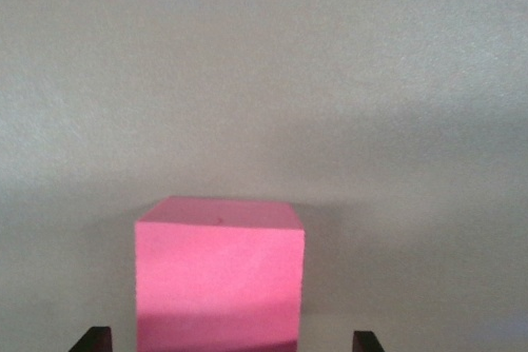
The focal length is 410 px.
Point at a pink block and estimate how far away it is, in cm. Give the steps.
Pixel: (218, 262)
Edge pixels: (137, 285), (301, 292)
Apparent size = √((301 − 137)² + (292 − 285)²) = 164 px
Physical size ≈ 5.9 cm
Depth = focal length × physical size / apparent size = 410 × 5.9 / 164 = 14.8 cm
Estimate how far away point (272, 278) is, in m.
0.145
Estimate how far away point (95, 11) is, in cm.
18.6
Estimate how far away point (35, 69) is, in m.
0.190
